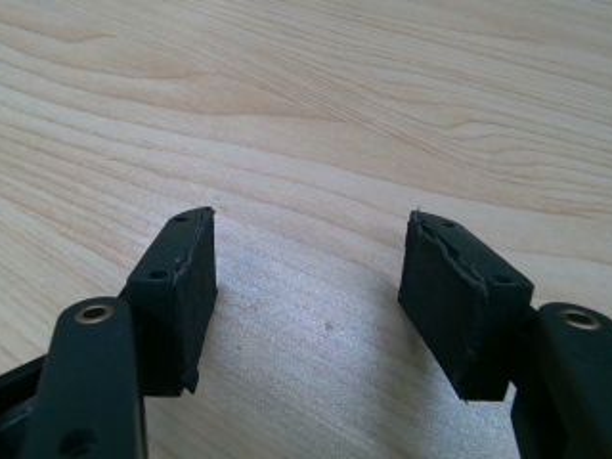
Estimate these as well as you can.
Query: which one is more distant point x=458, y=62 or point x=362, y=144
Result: point x=458, y=62
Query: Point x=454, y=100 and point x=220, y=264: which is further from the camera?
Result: point x=454, y=100
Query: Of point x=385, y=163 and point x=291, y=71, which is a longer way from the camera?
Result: point x=291, y=71
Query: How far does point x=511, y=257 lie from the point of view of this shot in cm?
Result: 12.1
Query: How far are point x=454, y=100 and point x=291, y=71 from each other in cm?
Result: 6.3
